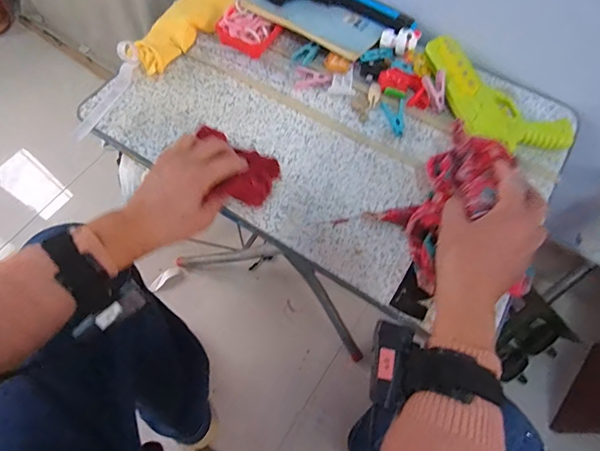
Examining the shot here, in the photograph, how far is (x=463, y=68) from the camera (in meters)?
0.543

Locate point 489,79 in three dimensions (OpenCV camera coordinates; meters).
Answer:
(0.276, -0.213, 0.592)

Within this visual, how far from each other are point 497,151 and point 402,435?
0.292m

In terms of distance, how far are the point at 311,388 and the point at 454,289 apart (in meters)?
0.536

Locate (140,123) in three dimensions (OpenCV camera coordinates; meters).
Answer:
(-0.215, -0.137, 0.533)

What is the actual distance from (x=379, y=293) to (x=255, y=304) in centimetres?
48.8

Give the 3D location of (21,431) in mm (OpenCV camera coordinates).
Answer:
(-292, 215, 426)

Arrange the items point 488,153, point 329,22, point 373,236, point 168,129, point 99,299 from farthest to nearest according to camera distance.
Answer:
point 329,22 → point 168,129 → point 373,236 → point 488,153 → point 99,299

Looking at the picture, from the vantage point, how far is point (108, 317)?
15.22 inches

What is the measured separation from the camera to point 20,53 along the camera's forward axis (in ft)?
4.380

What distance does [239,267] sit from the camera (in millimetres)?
915

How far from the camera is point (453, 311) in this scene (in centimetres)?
35.4

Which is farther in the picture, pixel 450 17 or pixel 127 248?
pixel 450 17

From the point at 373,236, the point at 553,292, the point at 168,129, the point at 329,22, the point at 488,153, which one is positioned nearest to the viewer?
the point at 488,153

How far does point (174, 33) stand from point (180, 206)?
0.313 m

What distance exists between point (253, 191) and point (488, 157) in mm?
254

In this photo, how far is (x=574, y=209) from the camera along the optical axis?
2.488 ft

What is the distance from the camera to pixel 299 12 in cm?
58.1

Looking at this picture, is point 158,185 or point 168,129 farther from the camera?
point 168,129

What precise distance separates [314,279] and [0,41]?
1.365 metres

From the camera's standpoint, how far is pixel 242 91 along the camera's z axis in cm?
56.5

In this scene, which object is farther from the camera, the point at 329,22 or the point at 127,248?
the point at 329,22

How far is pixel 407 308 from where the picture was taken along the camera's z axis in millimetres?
449
